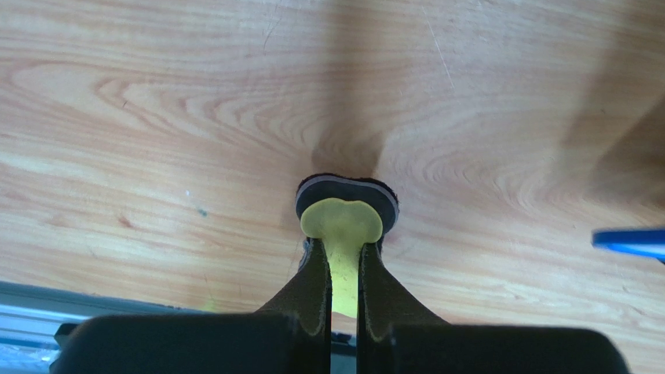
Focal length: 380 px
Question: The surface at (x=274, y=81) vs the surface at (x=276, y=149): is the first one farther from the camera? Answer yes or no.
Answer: no

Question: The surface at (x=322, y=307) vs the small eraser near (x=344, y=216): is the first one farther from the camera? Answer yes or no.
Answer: no

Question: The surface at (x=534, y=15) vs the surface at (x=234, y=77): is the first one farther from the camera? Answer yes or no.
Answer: no

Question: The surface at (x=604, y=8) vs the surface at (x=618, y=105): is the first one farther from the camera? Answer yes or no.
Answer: no

